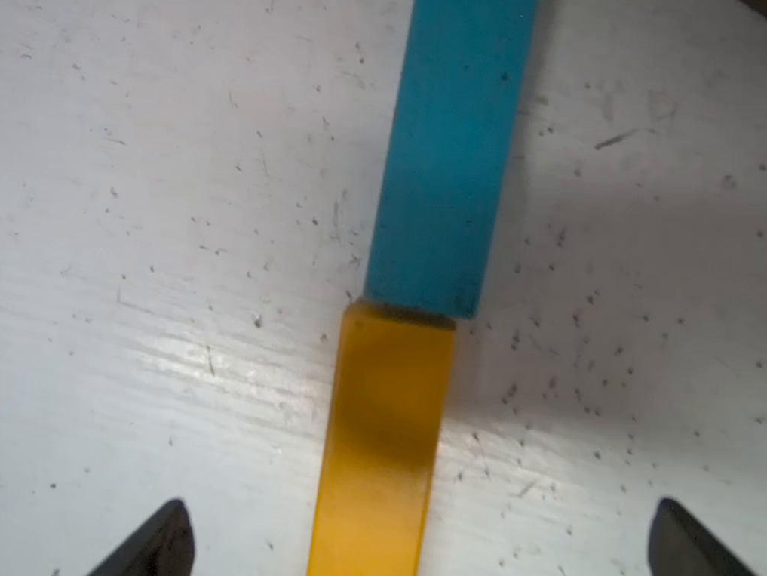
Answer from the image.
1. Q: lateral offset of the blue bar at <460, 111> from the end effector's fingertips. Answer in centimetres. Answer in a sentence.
Measured left/right from the fingertips, the blue bar at <460, 111> sits 0.8 centimeters to the right.
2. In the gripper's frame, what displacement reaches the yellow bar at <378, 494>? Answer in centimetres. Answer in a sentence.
The hand-frame displacement from the fingertips to the yellow bar at <378, 494> is 1.3 centimeters to the left, 2.7 centimeters down and 2.7 centimeters forward.
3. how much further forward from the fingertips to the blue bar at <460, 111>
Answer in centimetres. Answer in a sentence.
Depth-wise, along the approach, the blue bar at <460, 111> lies in front of the fingers by 6.0 centimeters.
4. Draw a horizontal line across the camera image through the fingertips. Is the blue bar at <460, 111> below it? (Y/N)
N.
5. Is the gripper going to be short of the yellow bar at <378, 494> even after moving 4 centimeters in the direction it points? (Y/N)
N.
